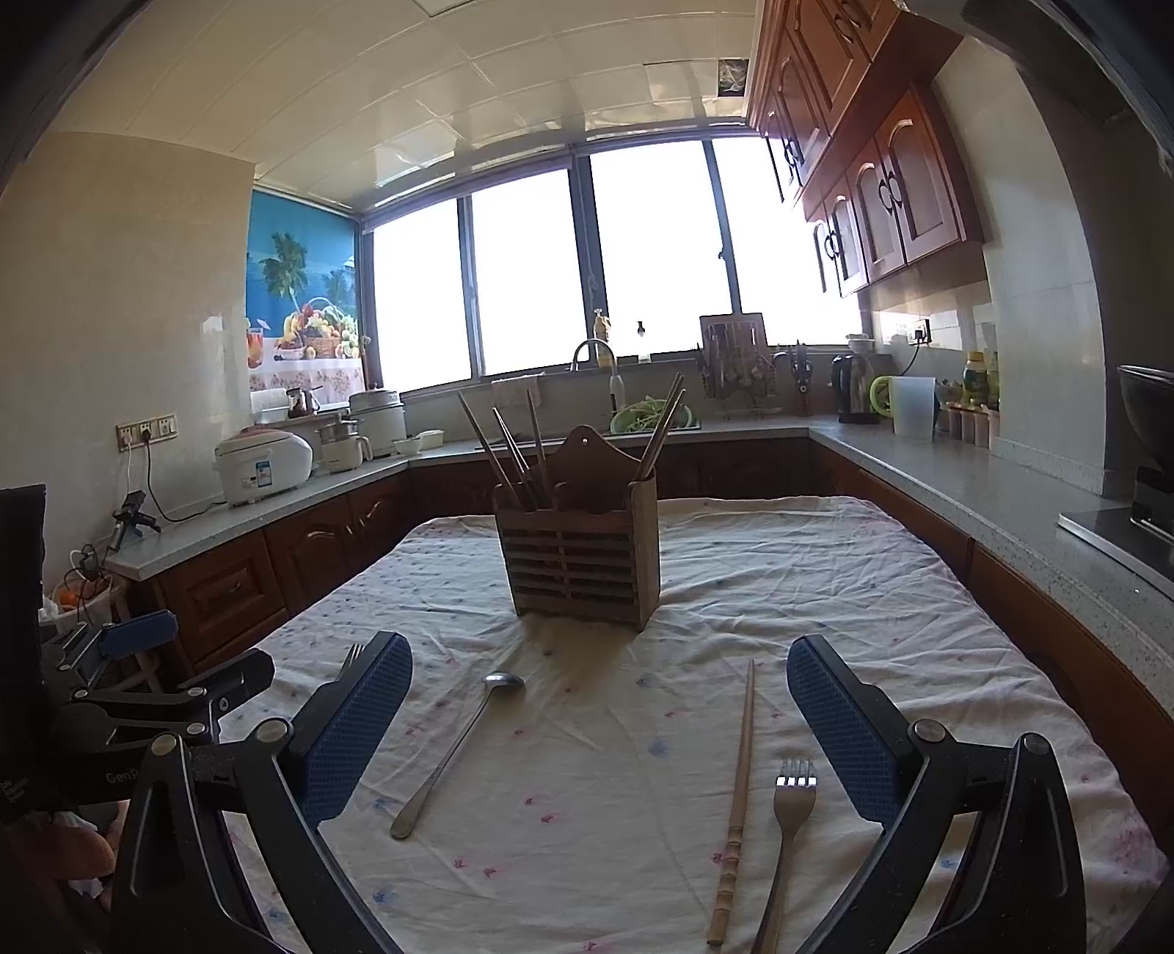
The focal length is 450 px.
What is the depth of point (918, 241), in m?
0.763
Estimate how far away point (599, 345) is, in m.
1.894
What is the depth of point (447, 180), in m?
1.959
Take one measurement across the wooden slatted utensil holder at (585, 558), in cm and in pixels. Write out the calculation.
Actual size ≈ 19.0 cm
Edges: (571, 431), (580, 618)
Size in pixels = √((580 − 571)² + (618 − 431)²) = 187 px
